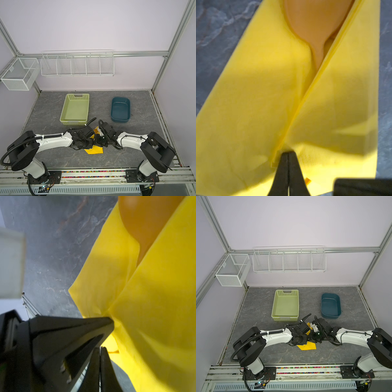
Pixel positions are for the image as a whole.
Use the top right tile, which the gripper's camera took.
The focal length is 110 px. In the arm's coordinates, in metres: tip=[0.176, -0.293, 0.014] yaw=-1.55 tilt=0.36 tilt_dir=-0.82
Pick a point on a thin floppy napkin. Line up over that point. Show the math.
Thin floppy napkin: at (246, 110)
Where the gripper would land: (285, 160)
Error right in the image ~ -0.028 m
Error up in the image ~ 0.045 m
Image right, in the arm's axes = (cos(yaw), sin(yaw)) = (cos(-1.55), sin(-1.55)) = (0.021, -1.000)
Image up, in the arm's axes = (-sin(yaw), cos(yaw)) = (1.000, 0.021)
Move = error right * image right + error up * image up = -0.028 * (0.021, -1.000) + 0.045 * (1.000, 0.021) = (0.044, 0.029) m
Goal = tip + move = (0.176, -0.293) + (0.044, 0.029) = (0.220, -0.264) m
Length of the move = sqrt(0.044**2 + 0.029**2) = 0.053 m
Lined up before moving (within 0.02 m)? 0.053 >= 0.02, so no
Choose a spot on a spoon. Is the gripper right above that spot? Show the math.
Spoon: at (312, 22)
Where the gripper would land: (285, 160)
Error right in the image ~ 0.017 m
Error up in the image ~ 0.099 m
Image right, in the arm's axes = (cos(yaw), sin(yaw)) = (cos(-1.55), sin(-1.55)) = (0.021, -1.000)
Image up, in the arm's axes = (-sin(yaw), cos(yaw)) = (1.000, 0.021)
Move = error right * image right + error up * image up = 0.017 * (0.021, -1.000) + 0.099 * (1.000, 0.021) = (0.099, -0.015) m
Goal = tip + move = (0.176, -0.293) + (0.099, -0.015) = (0.275, -0.308) m
Length of the move = sqrt(0.099**2 + (-0.015)**2) = 0.100 m
Lined up (within 0.02 m)? 0.100 >= 0.02, so no
